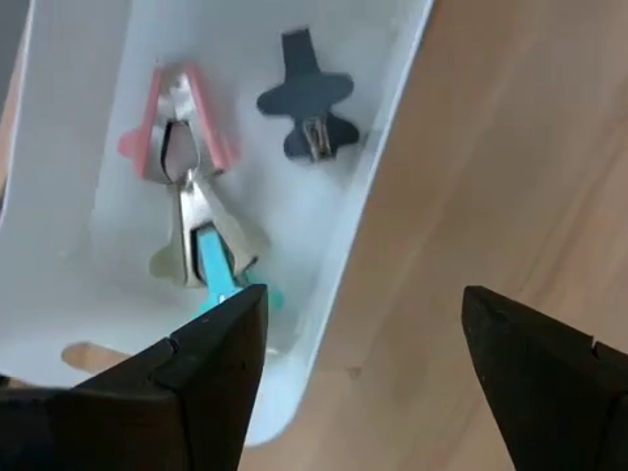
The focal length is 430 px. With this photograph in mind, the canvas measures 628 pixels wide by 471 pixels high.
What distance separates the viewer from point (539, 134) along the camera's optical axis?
0.197 meters

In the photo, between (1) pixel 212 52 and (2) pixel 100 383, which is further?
(1) pixel 212 52

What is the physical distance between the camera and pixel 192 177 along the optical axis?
0.198 m

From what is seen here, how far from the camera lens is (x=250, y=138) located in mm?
208

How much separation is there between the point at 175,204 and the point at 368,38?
0.118 m

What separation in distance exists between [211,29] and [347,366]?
0.183m

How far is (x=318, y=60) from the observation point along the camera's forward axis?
0.198 metres

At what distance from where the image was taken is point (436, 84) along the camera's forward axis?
0.198 m

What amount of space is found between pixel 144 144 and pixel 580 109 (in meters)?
0.202

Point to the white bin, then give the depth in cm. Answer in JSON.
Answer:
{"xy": [79, 196], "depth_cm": 20.8}

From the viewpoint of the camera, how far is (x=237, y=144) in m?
0.209

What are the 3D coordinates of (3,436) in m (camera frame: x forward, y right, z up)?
(0.036, -0.026, -0.017)

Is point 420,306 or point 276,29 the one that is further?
point 420,306

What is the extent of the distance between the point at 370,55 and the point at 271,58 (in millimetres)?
47

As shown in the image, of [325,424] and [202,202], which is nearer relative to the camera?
[202,202]

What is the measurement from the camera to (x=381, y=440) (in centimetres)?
23.7

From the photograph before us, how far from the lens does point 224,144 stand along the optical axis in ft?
0.662

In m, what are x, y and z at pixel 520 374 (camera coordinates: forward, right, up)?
(0.079, 0.039, -0.027)
